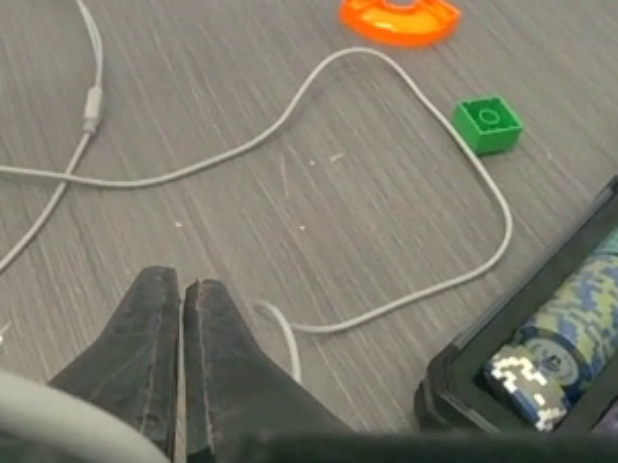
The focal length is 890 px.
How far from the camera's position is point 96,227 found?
49.8 cm

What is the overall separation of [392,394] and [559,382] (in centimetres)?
8.3

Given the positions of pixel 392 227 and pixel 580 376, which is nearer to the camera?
pixel 580 376

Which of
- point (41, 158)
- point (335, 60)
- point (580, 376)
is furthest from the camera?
point (335, 60)

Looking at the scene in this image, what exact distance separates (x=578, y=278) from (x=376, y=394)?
0.375 feet

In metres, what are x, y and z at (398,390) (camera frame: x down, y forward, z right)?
(0.081, 0.464, 0.044)

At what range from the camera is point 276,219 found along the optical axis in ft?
1.724

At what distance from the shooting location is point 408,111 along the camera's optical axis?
61.4cm

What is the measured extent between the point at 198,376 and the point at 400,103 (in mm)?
534

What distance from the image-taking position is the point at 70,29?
0.610 meters

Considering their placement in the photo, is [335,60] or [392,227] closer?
[392,227]

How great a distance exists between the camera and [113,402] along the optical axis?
8.8 cm

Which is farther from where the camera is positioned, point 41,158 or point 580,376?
point 41,158

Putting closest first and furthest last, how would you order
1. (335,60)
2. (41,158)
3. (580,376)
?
1. (580,376)
2. (41,158)
3. (335,60)

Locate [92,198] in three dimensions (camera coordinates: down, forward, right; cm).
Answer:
(-1.9, 51.1, -12.8)

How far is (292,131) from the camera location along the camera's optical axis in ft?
1.901

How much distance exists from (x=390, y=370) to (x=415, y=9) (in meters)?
0.312

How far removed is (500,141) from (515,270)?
98mm

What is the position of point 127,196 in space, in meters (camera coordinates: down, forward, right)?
(-0.021, 0.516, -0.109)

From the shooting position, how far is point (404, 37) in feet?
2.161

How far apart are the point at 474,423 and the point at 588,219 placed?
0.155 metres

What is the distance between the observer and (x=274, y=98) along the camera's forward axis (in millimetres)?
597

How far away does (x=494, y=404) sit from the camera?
407mm
